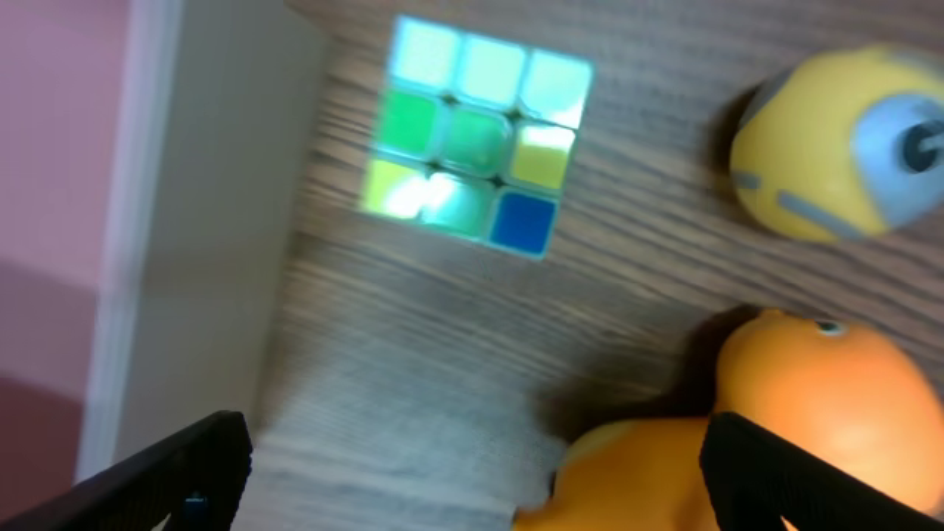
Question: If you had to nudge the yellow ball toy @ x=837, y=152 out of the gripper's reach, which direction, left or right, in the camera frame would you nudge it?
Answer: Right.

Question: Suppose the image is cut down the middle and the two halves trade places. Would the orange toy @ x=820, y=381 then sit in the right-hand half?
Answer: No.

